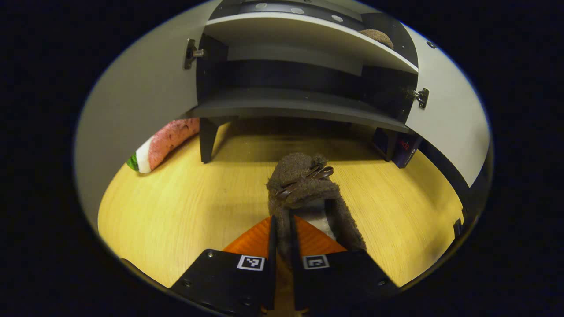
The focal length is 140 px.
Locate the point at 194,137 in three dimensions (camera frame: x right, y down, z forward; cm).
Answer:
(-22.8, -7.1, 31.4)

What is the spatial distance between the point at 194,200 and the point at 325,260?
0.646 feet

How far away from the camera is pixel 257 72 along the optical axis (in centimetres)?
32.9

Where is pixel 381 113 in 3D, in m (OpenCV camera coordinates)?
(0.251, -0.135, 0.266)

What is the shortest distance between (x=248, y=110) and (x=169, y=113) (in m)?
0.102

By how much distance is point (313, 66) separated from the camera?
33.0 centimetres

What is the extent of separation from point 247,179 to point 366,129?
18.36 inches

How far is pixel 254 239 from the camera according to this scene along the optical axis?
0.321 ft

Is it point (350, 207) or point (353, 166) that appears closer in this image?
point (350, 207)

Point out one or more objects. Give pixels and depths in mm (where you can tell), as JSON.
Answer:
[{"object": "wooden floor", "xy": [185, 206], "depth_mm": 166}, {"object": "brown slipper", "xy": [304, 194]}]

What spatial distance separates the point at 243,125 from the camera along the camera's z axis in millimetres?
375

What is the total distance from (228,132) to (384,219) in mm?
400

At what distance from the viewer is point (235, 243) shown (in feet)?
0.292

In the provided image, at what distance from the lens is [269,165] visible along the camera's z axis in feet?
0.840

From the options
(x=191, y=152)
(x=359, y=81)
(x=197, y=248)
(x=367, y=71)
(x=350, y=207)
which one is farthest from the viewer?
(x=359, y=81)

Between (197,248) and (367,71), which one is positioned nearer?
(197,248)

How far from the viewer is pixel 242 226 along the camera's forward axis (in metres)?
0.159

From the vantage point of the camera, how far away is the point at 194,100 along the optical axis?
0.155m
